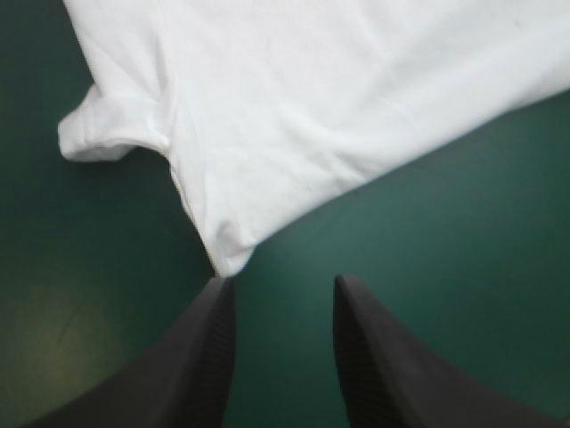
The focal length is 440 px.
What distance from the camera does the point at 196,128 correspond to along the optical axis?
0.863ft

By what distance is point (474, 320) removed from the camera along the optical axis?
0.934ft

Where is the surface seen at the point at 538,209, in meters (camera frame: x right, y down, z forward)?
(0.171, 0.012, 0.296)

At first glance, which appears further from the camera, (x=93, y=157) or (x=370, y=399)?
(x=93, y=157)

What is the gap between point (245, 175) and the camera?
263 mm

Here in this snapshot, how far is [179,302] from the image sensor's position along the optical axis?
0.27 m

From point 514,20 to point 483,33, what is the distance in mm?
25

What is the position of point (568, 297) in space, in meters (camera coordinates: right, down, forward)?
(0.189, 0.069, 0.293)

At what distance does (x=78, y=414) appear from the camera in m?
0.06

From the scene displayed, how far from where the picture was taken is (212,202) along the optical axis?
25.6cm

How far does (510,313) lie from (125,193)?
0.26m

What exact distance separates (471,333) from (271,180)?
162mm

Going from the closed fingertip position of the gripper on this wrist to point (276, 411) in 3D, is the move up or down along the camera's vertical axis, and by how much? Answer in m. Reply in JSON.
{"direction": "down", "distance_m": 0.100}

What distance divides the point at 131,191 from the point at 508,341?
0.842 ft

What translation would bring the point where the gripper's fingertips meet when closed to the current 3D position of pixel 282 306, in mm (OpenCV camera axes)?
(-1, 39, 152)

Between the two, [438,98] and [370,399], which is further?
[438,98]

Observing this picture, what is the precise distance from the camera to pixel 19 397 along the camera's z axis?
250mm

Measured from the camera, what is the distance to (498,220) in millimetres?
292

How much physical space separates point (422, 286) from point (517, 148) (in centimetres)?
11.3

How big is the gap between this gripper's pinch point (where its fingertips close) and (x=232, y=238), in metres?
0.14

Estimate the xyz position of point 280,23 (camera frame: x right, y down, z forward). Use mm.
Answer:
(0, -106, 279)

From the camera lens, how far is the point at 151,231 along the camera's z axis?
267mm

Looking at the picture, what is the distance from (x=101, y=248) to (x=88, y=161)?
0.05 metres

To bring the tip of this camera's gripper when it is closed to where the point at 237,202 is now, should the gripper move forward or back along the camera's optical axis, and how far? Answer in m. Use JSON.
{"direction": "forward", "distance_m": 0.137}
